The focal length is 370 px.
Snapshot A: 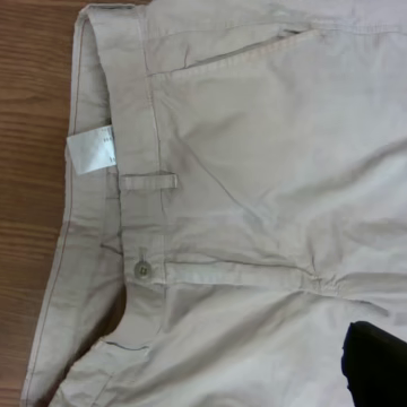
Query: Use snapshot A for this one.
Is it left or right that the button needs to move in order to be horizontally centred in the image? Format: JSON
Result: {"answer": "right"}
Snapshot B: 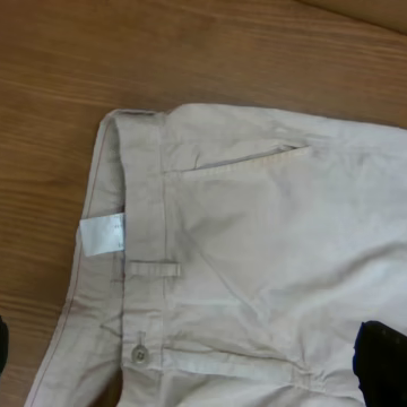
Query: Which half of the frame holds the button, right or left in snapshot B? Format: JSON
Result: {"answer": "left"}
